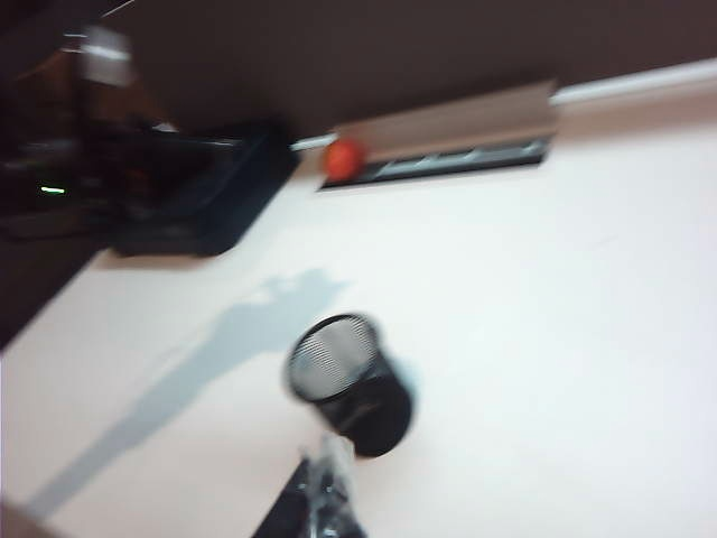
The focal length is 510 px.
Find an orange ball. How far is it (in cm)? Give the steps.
Position in the image: (344, 156)
Opposite edges: (324, 160), (364, 160)
Apparent size = 364 − 324 = 40 px
Physical size ≈ 6.6 cm
Depth = focal length × physical size ÷ apparent size = 510 × 6.6 ÷ 40 = 84.2 cm
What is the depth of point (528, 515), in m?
0.37
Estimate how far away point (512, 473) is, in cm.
39.9
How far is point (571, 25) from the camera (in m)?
0.62
